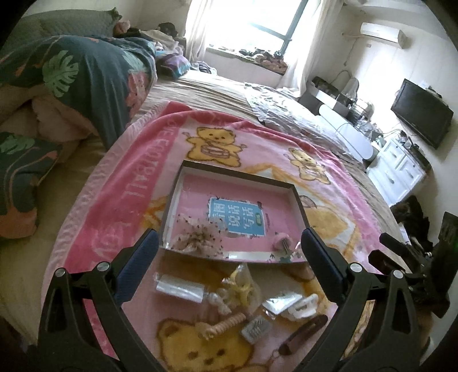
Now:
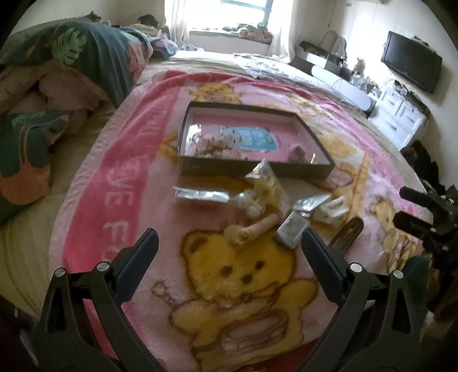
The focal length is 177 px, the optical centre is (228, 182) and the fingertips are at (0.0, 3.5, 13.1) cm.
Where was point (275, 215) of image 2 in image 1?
[243, 315]
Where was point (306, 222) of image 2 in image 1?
[270, 324]
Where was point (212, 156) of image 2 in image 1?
[193, 249]
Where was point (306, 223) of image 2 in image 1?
[270, 325]
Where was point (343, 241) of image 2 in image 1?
[303, 335]
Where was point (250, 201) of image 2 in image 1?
[222, 303]
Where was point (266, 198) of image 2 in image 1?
[237, 300]
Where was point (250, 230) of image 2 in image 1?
[217, 330]
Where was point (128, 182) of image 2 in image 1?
[111, 254]
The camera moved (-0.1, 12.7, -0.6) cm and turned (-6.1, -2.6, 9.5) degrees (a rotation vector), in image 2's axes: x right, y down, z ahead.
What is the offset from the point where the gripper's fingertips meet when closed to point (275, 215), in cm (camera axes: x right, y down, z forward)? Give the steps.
Same point in image 1: (243, 315)
Lens distortion: too large to triangulate
Estimated depth ≈ 24.3 cm
Right of the camera ≈ 6.7 cm
Down from the camera ≈ 4.8 cm
Offset = (right, down, depth) - fingertips = (6.7, 4.8, 24.3) - (0.0, 3.5, 13.1) = (6.7, 1.3, 11.2) cm
Between the fingers? no
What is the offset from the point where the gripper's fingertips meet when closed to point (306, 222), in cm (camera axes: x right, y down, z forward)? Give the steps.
Same point in image 1: (270, 324)
Lens distortion: too large to triangulate
Estimated depth ≈ 21.9 cm
Right of the camera ≈ 10.5 cm
Down from the camera ≈ 5.4 cm
Offset = (right, down, depth) - fingertips = (10.5, 5.4, 21.9) - (0.0, 3.5, 13.1) = (10.5, 1.9, 8.8) cm
Between the fingers? no
